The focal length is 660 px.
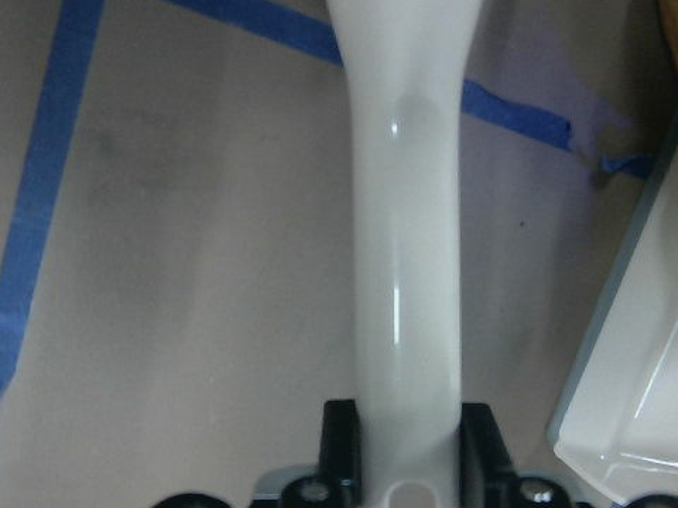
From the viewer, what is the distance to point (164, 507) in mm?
103

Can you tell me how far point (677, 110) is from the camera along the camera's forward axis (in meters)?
0.24

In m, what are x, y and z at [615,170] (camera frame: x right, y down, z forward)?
(0.099, -0.030, 0.235)

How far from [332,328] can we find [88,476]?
0.09 meters

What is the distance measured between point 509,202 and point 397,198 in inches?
3.87

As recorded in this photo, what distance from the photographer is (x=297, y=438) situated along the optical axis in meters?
0.23

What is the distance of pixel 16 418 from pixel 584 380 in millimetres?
199

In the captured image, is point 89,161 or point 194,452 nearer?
point 89,161

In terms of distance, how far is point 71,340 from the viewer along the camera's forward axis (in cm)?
20.3

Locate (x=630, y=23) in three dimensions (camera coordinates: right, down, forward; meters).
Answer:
(0.099, -0.078, 0.224)

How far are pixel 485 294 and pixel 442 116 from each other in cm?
10.5

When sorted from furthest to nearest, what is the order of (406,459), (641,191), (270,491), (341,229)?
(641,191), (341,229), (406,459), (270,491)

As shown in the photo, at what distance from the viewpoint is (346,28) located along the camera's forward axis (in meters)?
0.14

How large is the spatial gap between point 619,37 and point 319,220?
120 millimetres

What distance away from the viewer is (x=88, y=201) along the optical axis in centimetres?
19.6

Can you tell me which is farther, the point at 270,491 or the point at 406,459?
the point at 406,459

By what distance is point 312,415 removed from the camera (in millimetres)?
227

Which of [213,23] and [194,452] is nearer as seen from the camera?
[213,23]

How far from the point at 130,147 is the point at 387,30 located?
92 mm

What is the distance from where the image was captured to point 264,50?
199 mm

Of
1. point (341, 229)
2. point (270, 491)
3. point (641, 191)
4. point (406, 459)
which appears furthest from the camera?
point (641, 191)

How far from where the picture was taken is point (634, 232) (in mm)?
242

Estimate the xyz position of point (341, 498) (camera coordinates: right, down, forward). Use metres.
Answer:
(0.000, 0.040, 0.107)
